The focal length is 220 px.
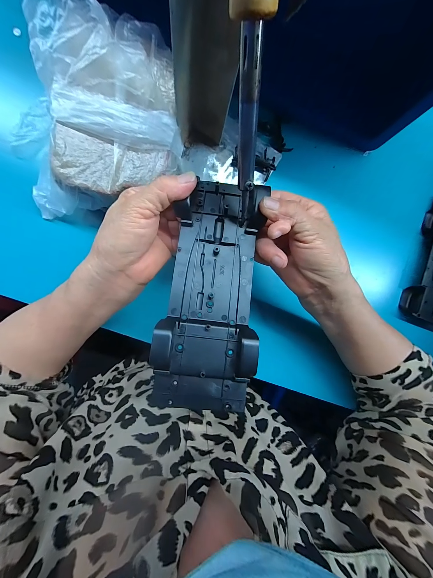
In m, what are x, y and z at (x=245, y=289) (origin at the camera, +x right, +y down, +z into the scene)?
(0.025, 0.000, 0.189)

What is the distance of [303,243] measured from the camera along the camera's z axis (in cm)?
18.5

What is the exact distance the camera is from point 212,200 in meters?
0.202

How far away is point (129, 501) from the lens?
0.170m

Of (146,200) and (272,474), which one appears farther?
(272,474)

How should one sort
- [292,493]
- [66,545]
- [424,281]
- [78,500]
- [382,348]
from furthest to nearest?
[424,281] > [382,348] > [292,493] > [78,500] > [66,545]

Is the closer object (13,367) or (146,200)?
(146,200)

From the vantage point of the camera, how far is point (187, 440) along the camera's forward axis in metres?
0.229

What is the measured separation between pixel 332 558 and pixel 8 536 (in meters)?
0.220

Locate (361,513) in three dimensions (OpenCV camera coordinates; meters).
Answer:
(0.131, 0.203, 0.196)

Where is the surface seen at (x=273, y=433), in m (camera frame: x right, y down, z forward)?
(0.067, 0.170, 0.256)

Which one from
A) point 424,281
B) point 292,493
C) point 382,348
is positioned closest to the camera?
point 292,493

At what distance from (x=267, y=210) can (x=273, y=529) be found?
0.765ft

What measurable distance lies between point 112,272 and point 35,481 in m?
0.169

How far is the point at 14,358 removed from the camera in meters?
0.210

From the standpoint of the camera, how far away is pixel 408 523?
0.175 meters

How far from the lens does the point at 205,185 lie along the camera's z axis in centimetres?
20.5

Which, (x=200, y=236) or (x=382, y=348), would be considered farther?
(x=382, y=348)

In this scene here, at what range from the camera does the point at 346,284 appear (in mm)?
198

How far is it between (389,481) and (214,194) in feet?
1.028

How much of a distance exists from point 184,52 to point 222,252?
161 mm

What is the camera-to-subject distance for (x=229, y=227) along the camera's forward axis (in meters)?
0.198

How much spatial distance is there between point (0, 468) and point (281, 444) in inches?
10.16
